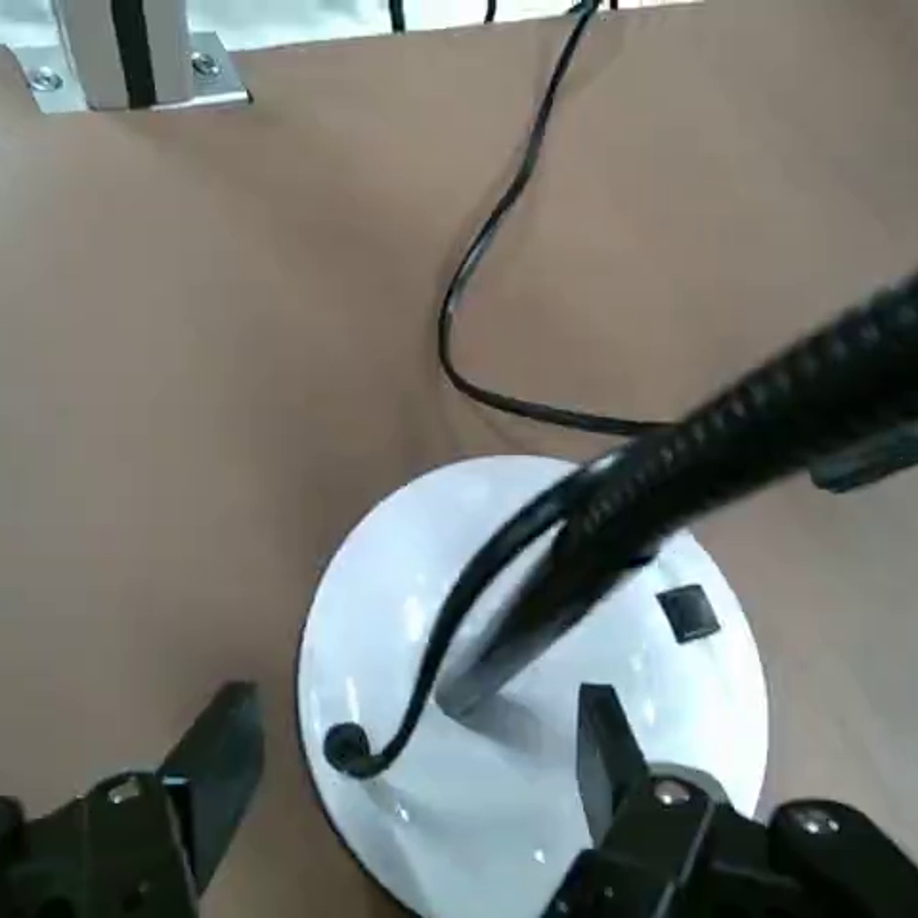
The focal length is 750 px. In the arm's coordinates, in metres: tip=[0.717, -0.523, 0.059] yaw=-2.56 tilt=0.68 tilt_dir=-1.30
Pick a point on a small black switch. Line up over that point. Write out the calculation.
Small black switch: pixel (685, 614)
Spot straight below the gripper: (423, 710)
Gap right in the image ≈ 0.090 m
Gap up in the image ≈ 0.042 m
Image right, in the arm's axes = (cos(yaw), sin(yaw)) = (cos(-2.56), sin(-2.56)) = (-0.836, -0.549)
Image up, in the arm's axes = (-sin(yaw), cos(yaw)) = (0.549, -0.836)
Move = gap right · image right + gap up · image up = 0.090 · (-0.836, -0.549) + 0.042 · (0.549, -0.836) = (-0.052, -0.085) m
Goal = tip + move = (0.717, -0.523) + (-0.052, -0.085) = (0.665, -0.608) m
Distance to move = √((-0.052)² + (-0.085)²) = 0.100 m
Already lined up (within 0.02 m)? 0.100 ≥ 0.02, so no
